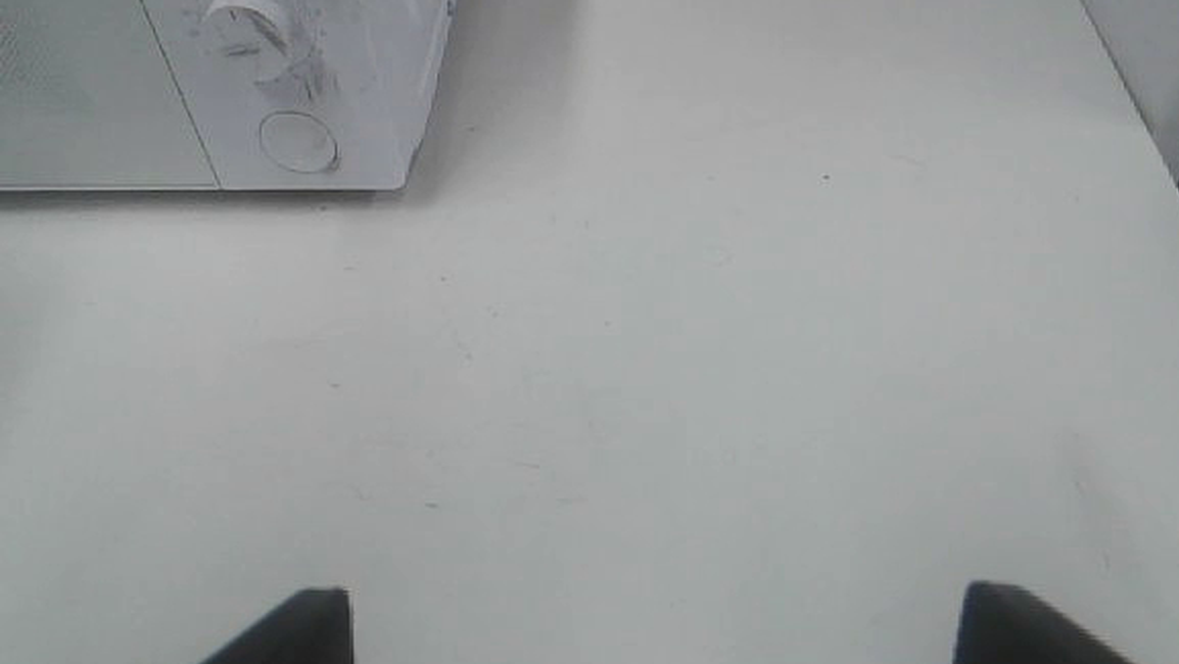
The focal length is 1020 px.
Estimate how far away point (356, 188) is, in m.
0.519
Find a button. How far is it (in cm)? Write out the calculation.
Pixel: (303, 135)
Edge pixels: (260, 141), (336, 141)
Size in the image = 336 - 260 = 76 px
Real size ~ 3.6 cm
Distance = focal length * real size / size in the image = 1020 * 3.6 / 76 = 48.3 cm
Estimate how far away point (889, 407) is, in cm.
44.9
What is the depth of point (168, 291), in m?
0.497
